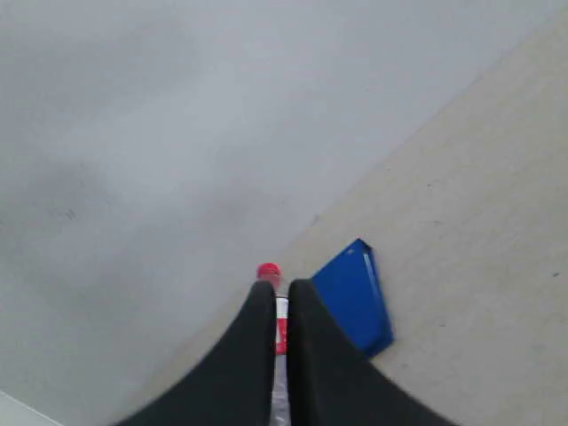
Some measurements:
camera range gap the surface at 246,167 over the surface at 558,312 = 40cm
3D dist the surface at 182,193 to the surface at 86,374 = 53cm
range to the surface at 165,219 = 76cm
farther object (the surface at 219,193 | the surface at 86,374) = the surface at 86,374
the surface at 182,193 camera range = 73cm
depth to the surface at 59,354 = 94cm
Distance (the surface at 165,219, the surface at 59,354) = 44cm
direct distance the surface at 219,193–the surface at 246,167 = 7cm
